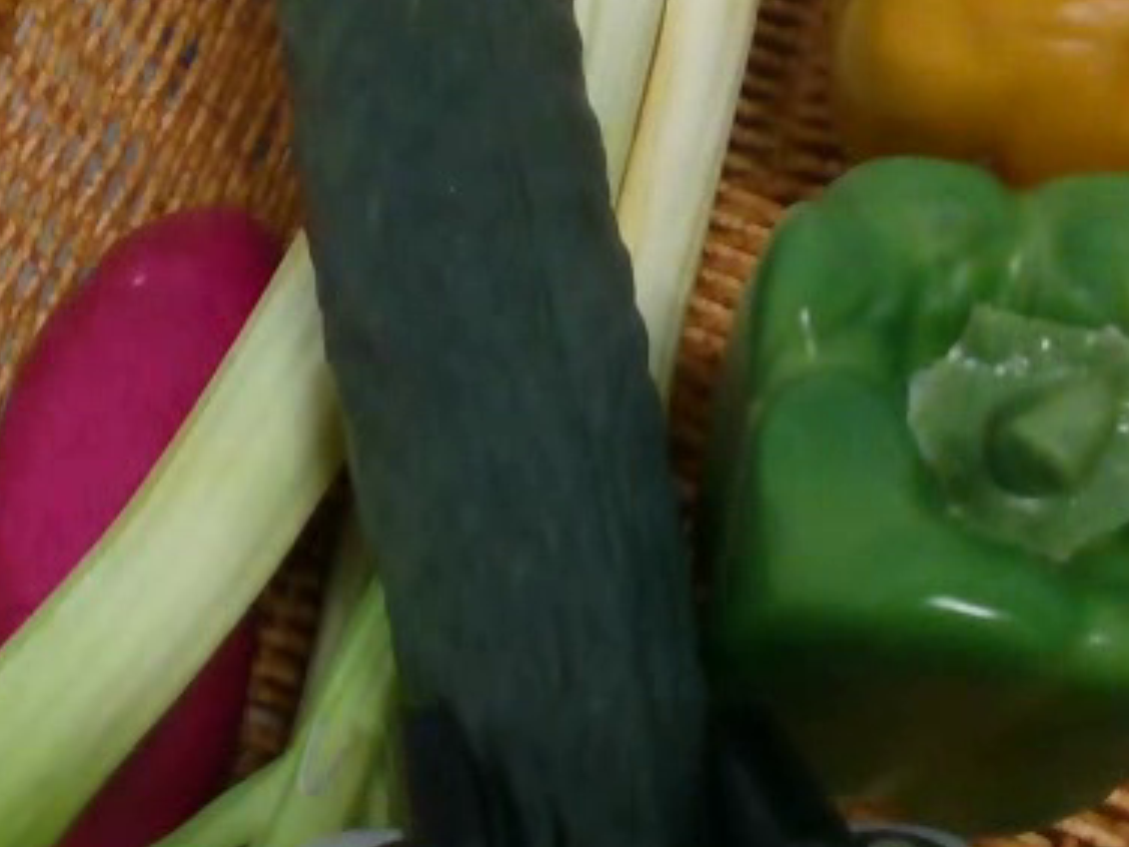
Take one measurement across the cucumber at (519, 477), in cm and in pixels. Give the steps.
Real size ~ 3.4 cm
Endpoints: (361, 508), (665, 449)
Size in pixels = sqrt((665 - 361)**2 + (508 - 449)**2) = 310 px
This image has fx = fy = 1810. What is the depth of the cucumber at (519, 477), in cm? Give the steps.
Distance = focal length * real size / size in pixels = 1810 * 3.4 / 310 = 19.9 cm
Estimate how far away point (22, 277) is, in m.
0.302
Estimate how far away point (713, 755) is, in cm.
18.5
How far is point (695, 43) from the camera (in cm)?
28.5
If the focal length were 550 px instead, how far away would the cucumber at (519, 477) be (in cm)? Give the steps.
Distance = focal length * real size / size in pixels = 550 * 3.4 / 310 = 6.0 cm
